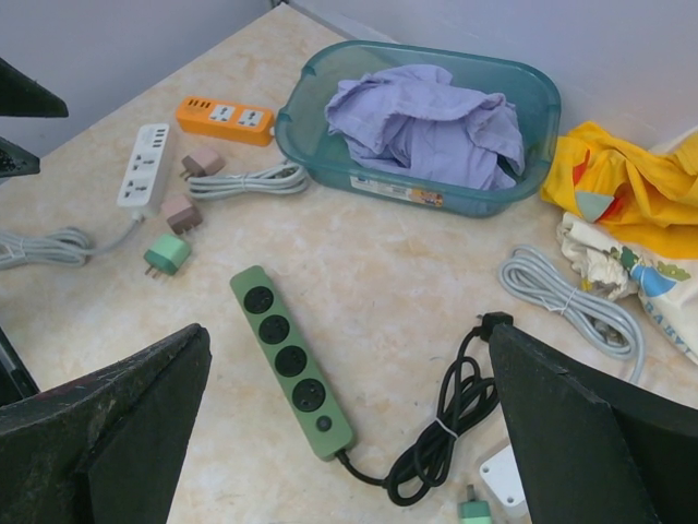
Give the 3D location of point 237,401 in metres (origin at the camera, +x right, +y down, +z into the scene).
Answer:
(-0.129, 0.161, 0.549)

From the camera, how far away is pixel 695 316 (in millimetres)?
473

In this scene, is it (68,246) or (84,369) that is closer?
(84,369)

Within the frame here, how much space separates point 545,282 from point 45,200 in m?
0.732

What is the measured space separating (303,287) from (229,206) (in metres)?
0.177

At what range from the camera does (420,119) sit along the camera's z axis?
24.22 inches

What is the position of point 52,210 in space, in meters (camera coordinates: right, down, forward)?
(-0.446, -0.078, 0.723)

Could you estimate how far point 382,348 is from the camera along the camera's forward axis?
0.562 m

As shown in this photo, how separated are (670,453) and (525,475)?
61mm

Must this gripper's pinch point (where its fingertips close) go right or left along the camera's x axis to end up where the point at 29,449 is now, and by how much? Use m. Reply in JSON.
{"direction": "left", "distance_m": 0.046}

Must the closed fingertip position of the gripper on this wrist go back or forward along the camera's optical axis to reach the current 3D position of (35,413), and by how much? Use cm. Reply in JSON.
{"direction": "back", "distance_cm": 7.0}

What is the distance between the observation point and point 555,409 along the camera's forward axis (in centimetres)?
9.8

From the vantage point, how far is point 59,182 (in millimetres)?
748

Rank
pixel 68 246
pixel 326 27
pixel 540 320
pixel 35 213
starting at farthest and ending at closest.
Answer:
pixel 326 27 → pixel 35 213 → pixel 68 246 → pixel 540 320

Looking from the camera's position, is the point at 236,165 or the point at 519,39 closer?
the point at 519,39

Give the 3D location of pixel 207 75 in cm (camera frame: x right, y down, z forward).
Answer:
(-24.8, -32.7, 83.8)

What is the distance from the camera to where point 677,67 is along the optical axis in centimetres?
50.1

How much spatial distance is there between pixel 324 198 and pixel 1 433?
623 millimetres

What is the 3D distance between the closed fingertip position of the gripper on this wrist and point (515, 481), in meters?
0.380

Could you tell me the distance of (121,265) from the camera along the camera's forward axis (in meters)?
0.658

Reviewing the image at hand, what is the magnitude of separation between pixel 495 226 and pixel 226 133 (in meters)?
0.434

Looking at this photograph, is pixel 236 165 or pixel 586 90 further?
pixel 236 165

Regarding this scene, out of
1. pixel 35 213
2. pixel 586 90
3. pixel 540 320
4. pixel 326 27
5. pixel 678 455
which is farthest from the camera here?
pixel 326 27

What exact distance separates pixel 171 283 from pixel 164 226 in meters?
0.097

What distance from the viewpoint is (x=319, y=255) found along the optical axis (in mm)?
632

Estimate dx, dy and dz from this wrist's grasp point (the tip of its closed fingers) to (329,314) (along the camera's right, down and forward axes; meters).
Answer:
(-0.024, 0.044, 0.441)

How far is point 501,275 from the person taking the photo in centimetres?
57.6
